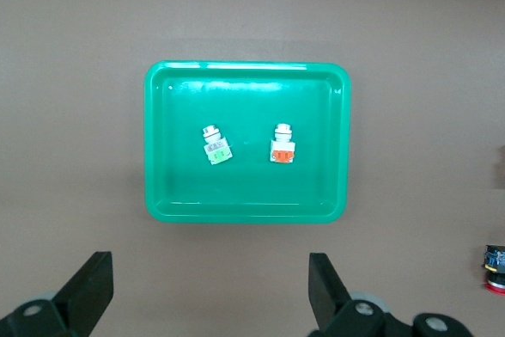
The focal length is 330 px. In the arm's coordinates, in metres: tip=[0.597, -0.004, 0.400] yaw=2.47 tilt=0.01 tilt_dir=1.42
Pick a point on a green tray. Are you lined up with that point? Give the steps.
Green tray: pixel (242, 98)
Where the gripper would land: (225, 149)
Gap right in the image ~ 0.029 m
Gap up in the image ~ 0.082 m
Image right, in the arm's axes = (cos(yaw), sin(yaw)) = (cos(2.47), sin(2.47)) = (-0.783, 0.622)
Image up, in the arm's axes = (-sin(yaw), cos(yaw)) = (-0.622, -0.783)
Move = gap right * image right + gap up * image up = 0.029 * (-0.783, 0.622) + 0.082 * (-0.622, -0.783) = (-0.074, -0.046) m
Goal = tip + move = (0.597, -0.004) + (-0.074, -0.046) = (0.523, -0.050) m
Distance to move = sqrt((-0.074)**2 + (-0.046)**2) = 0.087 m
Lined up (within 0.02 m)? 0.087 >= 0.02, so no
